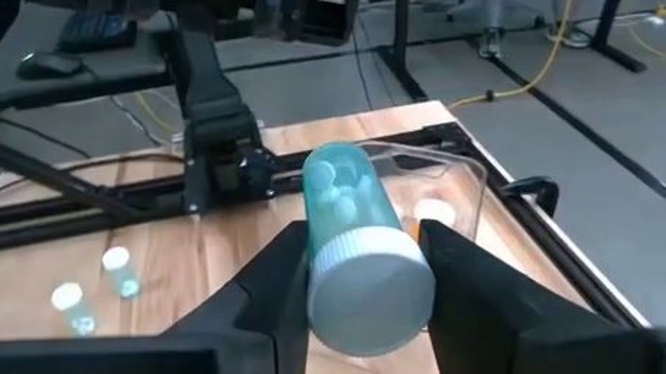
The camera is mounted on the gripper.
Q: what is distance of the spot at (525,114) to the camera
Measure in feet. Leave out the unit.
A: 7.9
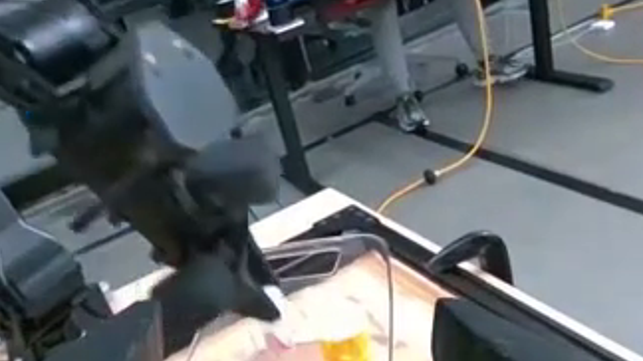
Q: what is distance of the spot at (419,66) to the camera
Measure in feet. Leave out the unit.
A: 12.7
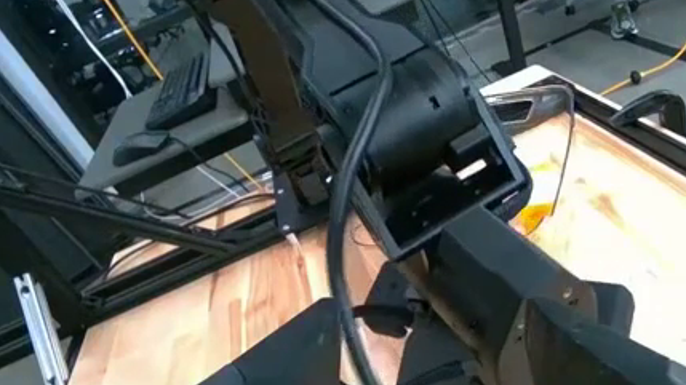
Q: what is distance of the spot at (509,238) to the camera
Measure in feet. Leave out the unit.
A: 0.8
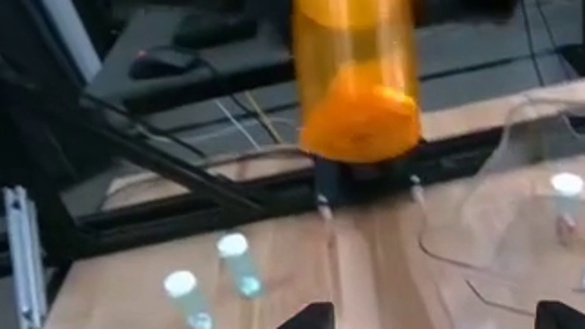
Q: what is distance of the spot at (98,122) to the camera
Measure in feet. Leave out the unit.
A: 2.1
